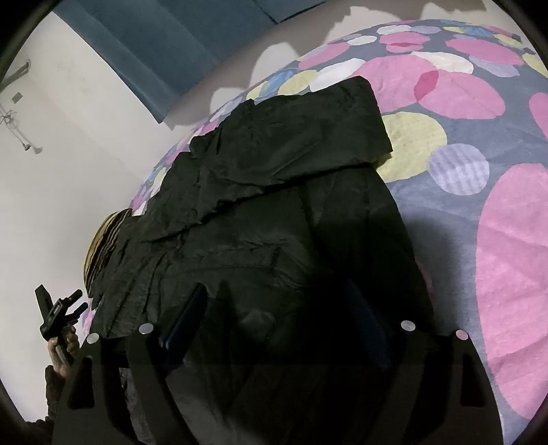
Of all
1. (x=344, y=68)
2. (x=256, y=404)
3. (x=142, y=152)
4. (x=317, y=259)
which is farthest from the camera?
(x=142, y=152)

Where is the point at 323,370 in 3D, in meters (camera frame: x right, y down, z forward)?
(0.022, 0.067, 0.076)

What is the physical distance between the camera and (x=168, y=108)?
68.3 centimetres

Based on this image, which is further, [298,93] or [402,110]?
[298,93]

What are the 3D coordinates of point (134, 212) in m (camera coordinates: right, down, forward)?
(-0.540, -0.043, 0.680)

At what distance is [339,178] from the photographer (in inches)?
5.20

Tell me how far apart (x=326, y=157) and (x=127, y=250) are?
0.43 meters

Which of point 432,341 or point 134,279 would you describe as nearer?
point 432,341

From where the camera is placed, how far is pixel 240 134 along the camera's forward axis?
1.028 feet

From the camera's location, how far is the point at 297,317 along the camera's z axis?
0.10 m

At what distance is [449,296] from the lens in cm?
7.0

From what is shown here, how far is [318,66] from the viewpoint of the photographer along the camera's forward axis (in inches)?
13.64

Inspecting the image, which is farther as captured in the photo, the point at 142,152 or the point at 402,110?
the point at 142,152

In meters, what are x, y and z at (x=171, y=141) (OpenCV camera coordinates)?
(-0.526, -0.419, 0.926)

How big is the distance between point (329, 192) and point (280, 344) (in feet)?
0.31

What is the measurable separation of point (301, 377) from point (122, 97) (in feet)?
3.96

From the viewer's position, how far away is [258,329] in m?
0.10

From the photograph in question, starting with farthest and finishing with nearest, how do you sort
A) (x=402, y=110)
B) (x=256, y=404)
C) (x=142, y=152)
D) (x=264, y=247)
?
1. (x=142, y=152)
2. (x=402, y=110)
3. (x=264, y=247)
4. (x=256, y=404)

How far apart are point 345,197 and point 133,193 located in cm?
143.9

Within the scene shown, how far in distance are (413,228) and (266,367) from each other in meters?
0.11

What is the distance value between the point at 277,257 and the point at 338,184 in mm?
61

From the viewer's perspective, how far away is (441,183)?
0.10 metres

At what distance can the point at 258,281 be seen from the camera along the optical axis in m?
0.12
